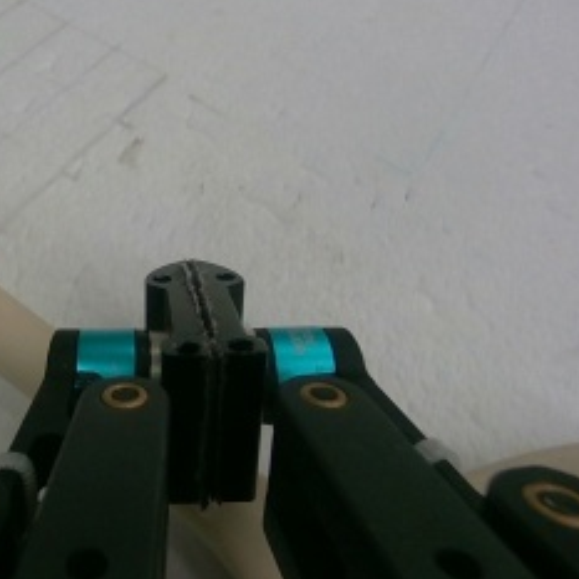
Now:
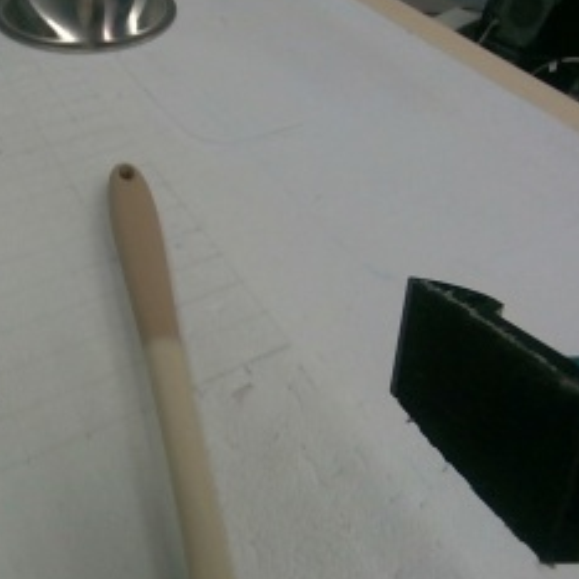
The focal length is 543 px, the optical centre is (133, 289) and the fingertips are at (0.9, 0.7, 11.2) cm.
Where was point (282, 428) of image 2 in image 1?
[203, 176]
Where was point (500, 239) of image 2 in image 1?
out of view
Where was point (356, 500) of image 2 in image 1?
[334, 223]
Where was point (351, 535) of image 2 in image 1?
[348, 265]
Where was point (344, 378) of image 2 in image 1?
[251, 91]
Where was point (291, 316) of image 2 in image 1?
[152, 43]
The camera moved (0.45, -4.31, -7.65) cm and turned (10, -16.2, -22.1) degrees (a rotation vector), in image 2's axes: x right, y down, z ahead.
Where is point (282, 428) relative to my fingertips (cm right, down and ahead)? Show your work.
Match in image 1: (203, 176)
Lens distortion: small
Corrected for the turn = (203, 176) rotated by (-10, 16.2, 22.1) degrees = (386, 333)
Shift in x = 386 − 282 = 104 px
Pixels from centre = 386 − 133 = 253 px
Depth = (focal length × move right − pixels from centre × move ahead) ÷ shift = (543 × 0.45 − 253 × (-7.65)) ÷ 104 = (244.35 − (-1935.45)) ÷ 104 = 2179.8 ÷ 104 = 21.0 cm
Right of the camera = (x − centre x) × depth ÷ focal length = (282 − 133) × 21.0 ÷ 543 = 5.8 cm
Down from the camera = (y − centre y) × depth ÷ focal length = (428 − 289) × 21.0 ÷ 543 = 5.4 cm
From the fingertips = (right, down, depth) − fingertips = (5.8, 5.4, 21.0) − (0.9, 0.7, 11.2) = (4.9, 4.7, 9.8) cm
Between the fingers? no
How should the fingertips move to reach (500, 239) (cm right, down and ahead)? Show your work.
Match in image 1: out of view, so can't triangulate
Depth by eye ≈ 27.6 cm
Right of the camera ≈ 18.9 cm
Down from the camera ≈ -2.6 cm
From the fingertips = (right, down, depth) − fingertips = (18.9, -2.6, 27.6) − (0.9, 0.7, 11.2) = (18.0, -3.3, 16.4) cm
Between the fingers? no
